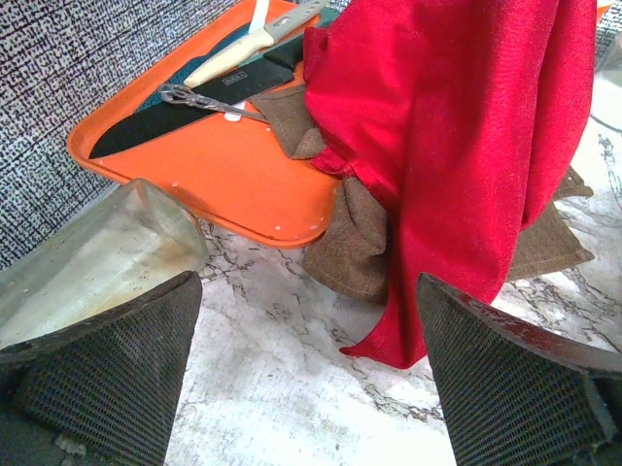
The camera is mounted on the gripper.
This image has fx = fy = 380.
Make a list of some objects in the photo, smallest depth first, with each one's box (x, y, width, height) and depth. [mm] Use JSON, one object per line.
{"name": "red cloth", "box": [304, 0, 292, 368], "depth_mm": 188}
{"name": "brown cloth", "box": [251, 84, 343, 218], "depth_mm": 223}
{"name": "clear plastic container", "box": [0, 180, 208, 170], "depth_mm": 246}
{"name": "orange tray", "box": [68, 0, 270, 249], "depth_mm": 286}
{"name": "black knife sheath", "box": [89, 34, 213, 125], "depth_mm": 363}
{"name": "beige handled knife", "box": [184, 0, 145, 88], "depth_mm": 369}

